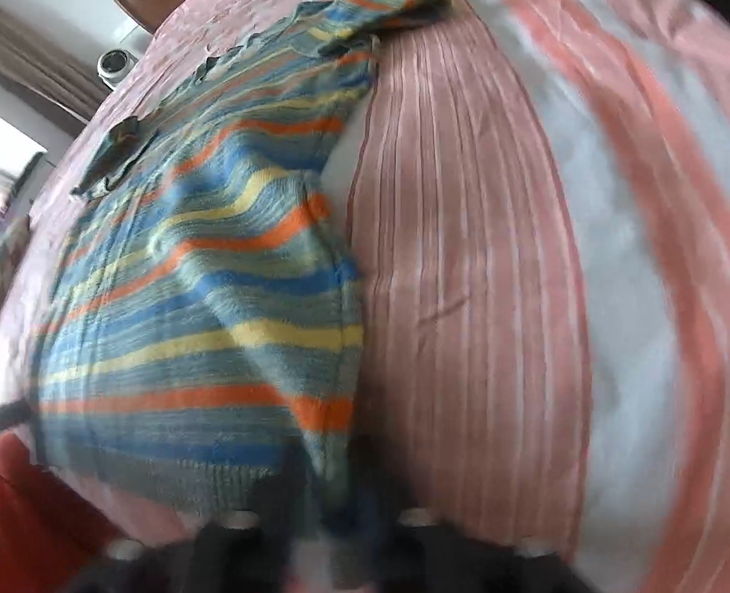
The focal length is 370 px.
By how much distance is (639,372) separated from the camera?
0.09 m

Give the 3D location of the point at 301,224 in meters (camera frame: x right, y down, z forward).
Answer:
(-0.026, -0.031, 0.153)

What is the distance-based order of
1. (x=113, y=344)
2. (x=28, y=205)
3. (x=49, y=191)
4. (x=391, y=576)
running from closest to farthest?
(x=391, y=576), (x=113, y=344), (x=49, y=191), (x=28, y=205)

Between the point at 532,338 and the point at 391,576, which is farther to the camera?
the point at 532,338

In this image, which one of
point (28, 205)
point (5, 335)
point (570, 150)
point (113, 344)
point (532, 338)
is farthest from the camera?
point (28, 205)

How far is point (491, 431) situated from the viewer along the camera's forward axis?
0.10 metres

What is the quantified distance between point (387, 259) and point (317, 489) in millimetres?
88

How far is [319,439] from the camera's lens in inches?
4.31

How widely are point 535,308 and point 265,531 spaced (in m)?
0.10

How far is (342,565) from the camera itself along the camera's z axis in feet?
0.32

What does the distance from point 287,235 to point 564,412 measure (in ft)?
0.41

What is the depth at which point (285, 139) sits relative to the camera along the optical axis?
193 millimetres

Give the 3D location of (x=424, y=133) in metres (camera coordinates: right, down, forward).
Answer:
(0.031, -0.081, 0.171)

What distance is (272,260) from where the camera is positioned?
0.500 feet

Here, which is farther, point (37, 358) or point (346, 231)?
point (37, 358)

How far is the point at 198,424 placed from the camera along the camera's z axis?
14.4 centimetres

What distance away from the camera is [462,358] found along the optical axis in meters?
0.12

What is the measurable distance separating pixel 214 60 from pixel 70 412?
49.3 cm

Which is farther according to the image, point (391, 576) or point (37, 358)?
point (37, 358)

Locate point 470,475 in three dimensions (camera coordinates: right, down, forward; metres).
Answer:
(0.033, 0.052, 0.099)

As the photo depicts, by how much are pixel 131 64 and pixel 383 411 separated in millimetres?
2527

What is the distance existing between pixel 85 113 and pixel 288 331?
8.800 feet

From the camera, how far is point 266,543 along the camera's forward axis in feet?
0.21
